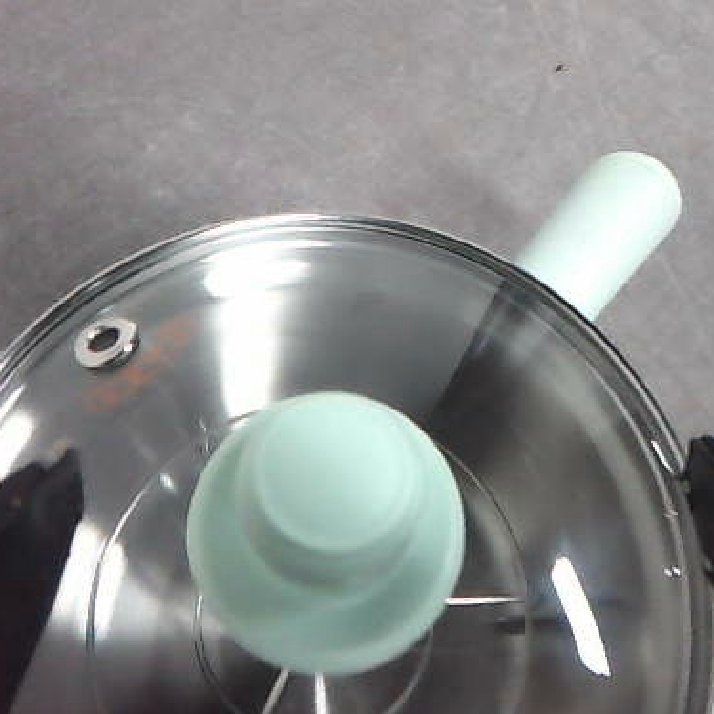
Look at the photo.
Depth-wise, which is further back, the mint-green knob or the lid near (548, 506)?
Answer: lid
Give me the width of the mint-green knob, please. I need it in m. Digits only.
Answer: 0.046
